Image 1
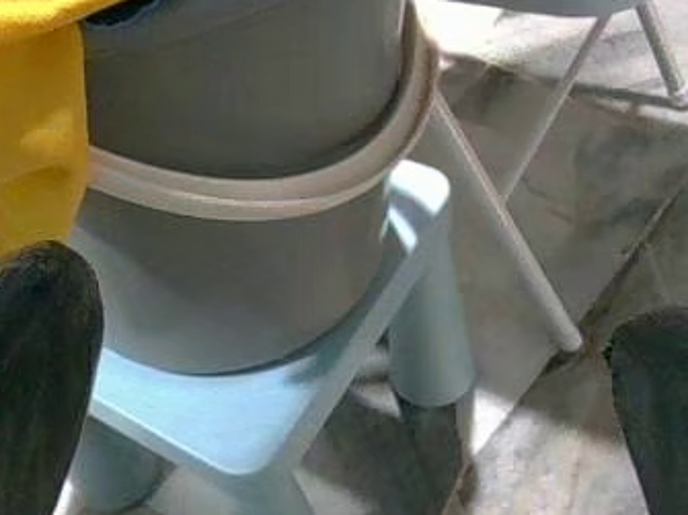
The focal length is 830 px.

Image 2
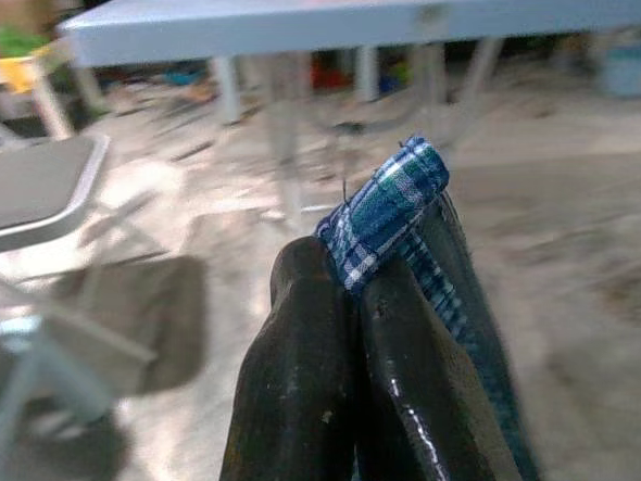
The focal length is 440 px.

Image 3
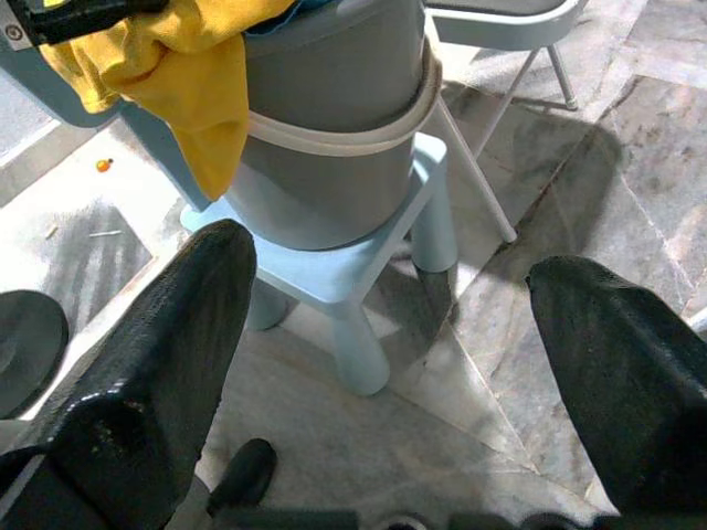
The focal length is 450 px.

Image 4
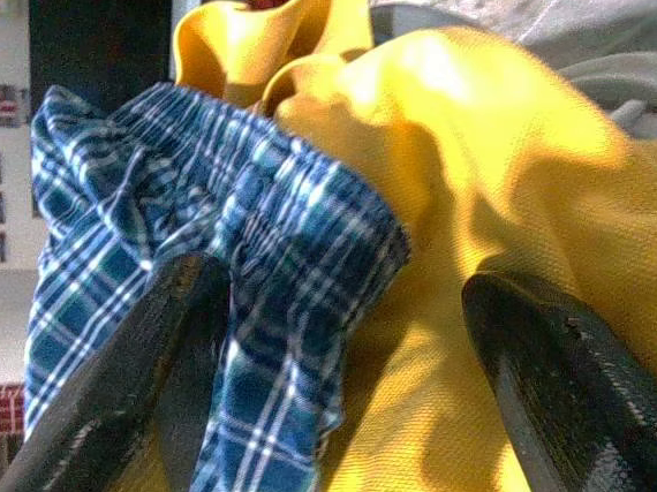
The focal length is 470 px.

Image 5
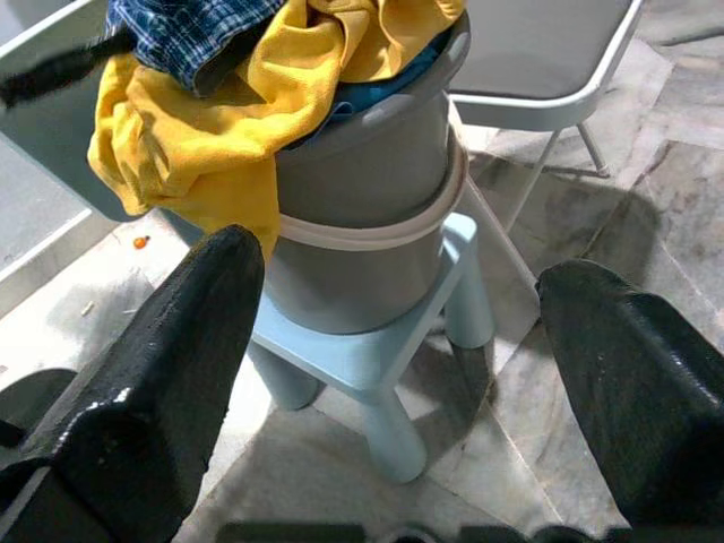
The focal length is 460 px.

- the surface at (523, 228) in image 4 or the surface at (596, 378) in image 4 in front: The surface at (596, 378) in image 4
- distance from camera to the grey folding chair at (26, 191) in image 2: 873 mm
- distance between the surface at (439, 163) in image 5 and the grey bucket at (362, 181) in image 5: 103 mm
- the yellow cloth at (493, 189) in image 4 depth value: 100 mm
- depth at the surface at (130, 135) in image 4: 171 mm
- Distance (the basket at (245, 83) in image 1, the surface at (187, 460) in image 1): 282 mm
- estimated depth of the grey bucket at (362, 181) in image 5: 355 mm
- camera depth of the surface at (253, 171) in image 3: 415 mm
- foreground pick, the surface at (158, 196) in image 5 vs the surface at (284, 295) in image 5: The surface at (158, 196) in image 5
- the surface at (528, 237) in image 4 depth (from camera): 94 mm
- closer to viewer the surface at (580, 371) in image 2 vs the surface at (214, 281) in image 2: The surface at (580, 371) in image 2
